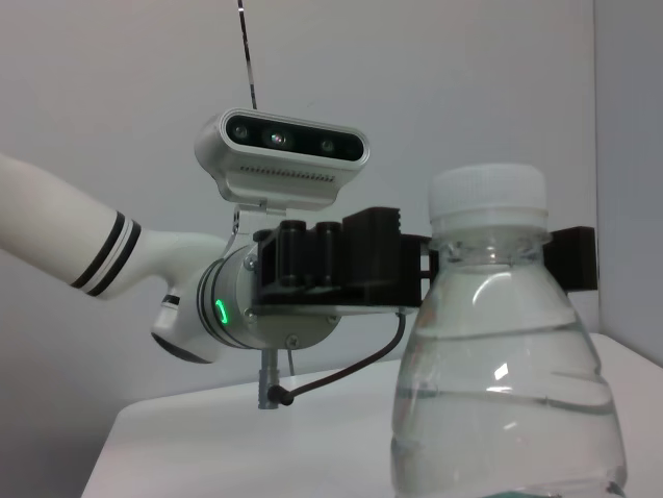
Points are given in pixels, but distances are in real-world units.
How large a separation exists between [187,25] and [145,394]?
0.420 metres

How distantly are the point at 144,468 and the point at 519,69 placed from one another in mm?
586

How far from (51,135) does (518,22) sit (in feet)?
1.727

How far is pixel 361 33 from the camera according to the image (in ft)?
2.292

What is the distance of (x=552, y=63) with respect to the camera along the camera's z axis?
2.411 ft

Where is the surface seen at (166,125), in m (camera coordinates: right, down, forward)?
(-0.179, -0.134, 0.690)

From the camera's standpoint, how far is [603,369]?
70.7cm

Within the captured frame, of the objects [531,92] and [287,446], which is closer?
[287,446]

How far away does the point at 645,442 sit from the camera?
55.1cm

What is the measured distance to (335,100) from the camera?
0.711 m

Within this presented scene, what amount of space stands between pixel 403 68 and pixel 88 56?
1.100ft

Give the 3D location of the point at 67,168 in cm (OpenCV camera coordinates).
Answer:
(-28.2, -8.6, 68.3)

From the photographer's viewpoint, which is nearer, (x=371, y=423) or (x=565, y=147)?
(x=371, y=423)

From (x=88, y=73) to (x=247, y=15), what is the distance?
0.577 ft

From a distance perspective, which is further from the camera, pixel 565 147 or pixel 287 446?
pixel 565 147

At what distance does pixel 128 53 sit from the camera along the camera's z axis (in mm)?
668

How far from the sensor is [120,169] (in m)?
0.692

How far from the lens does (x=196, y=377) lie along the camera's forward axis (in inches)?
29.91

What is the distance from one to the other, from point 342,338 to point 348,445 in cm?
19.8

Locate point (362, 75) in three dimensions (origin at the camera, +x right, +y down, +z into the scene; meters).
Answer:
(0.035, -0.194, 0.709)

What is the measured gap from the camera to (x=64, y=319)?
714 millimetres
